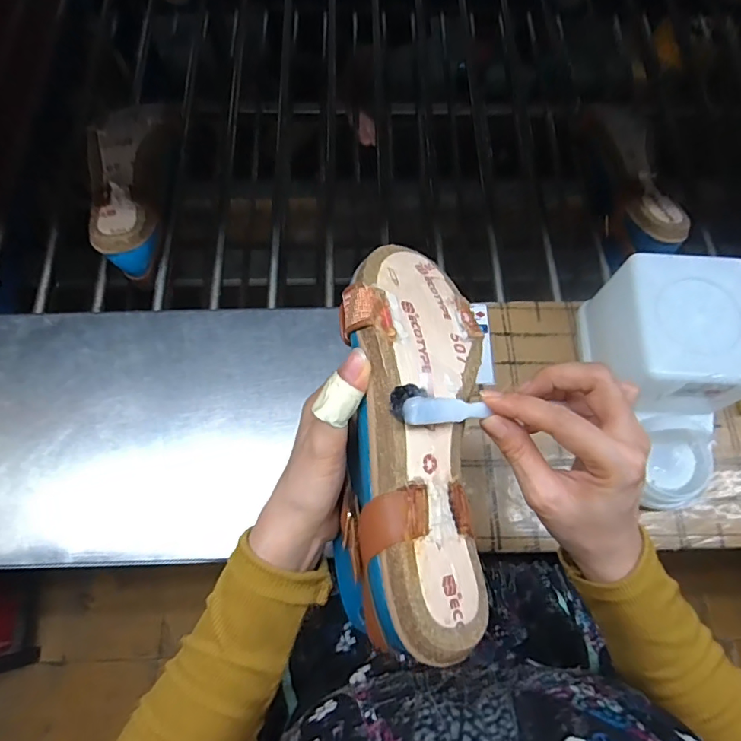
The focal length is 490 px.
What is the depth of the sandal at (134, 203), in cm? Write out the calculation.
Endpoints: (164, 103), (131, 280)
True size ≈ 20.4 cm
Size in the image = √((164 - 131)² + (280 - 103)²) = 180 px
Depth = focal length · true size / size in the image = 490 · 20.4 / 180 = 55.5 cm
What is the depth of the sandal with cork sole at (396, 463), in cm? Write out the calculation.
Endpoints: (412, 250), (412, 657)
True size ≈ 22.7 cm
Size in the image = 657 - 250 = 407 px
Depth = focal length · true size / size in the image = 490 · 22.7 / 407 = 27.3 cm
